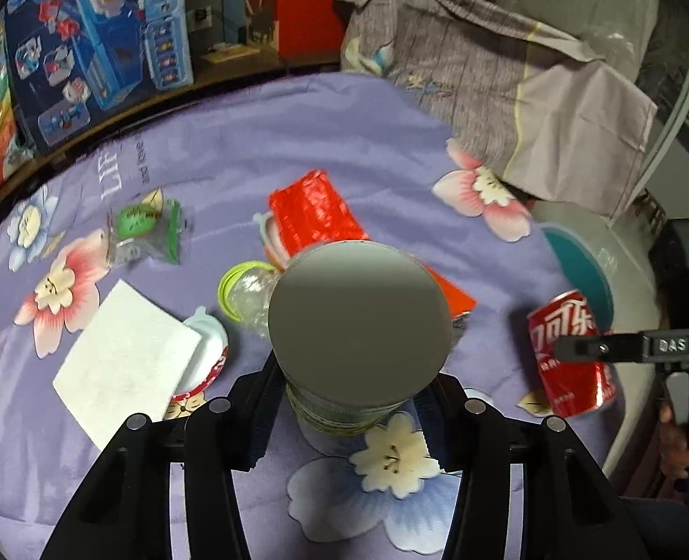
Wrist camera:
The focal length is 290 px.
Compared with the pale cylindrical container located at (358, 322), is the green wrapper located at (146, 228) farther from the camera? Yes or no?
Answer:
Yes.
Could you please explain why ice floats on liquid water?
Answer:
Ice floats because it is less dense than liquid water.
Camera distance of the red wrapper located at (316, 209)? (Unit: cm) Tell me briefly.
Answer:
Approximately 24.6 centimeters.
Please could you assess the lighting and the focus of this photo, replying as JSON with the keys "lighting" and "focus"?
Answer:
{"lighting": "moderate indoor light", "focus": "slightly soft"}
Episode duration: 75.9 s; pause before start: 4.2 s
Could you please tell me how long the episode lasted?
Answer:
75.9 s
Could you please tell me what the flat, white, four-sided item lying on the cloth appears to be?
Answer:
A folded napkin or paper towel
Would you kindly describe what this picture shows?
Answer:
A black gripper holds a pale cylindrical container above a purple floral cloth scattered with small items, including a red drink can and some packets.
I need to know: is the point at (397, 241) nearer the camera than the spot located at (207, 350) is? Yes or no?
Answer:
No.
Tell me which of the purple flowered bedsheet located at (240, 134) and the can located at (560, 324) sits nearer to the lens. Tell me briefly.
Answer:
the can
